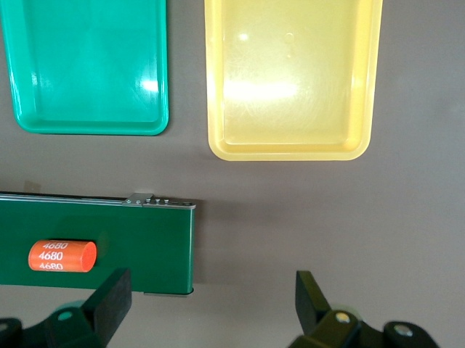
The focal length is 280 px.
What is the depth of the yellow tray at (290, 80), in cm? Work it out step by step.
Real size ≈ 26.7 cm
Opposite edges: (207, 80), (375, 80)
Size in the image = 375 - 207 = 168 px
Depth = focal length × real size / size in the image = 280 × 26.7 / 168 = 44.5 cm
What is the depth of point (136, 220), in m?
0.444
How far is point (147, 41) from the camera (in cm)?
45.3
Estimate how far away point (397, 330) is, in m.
0.095
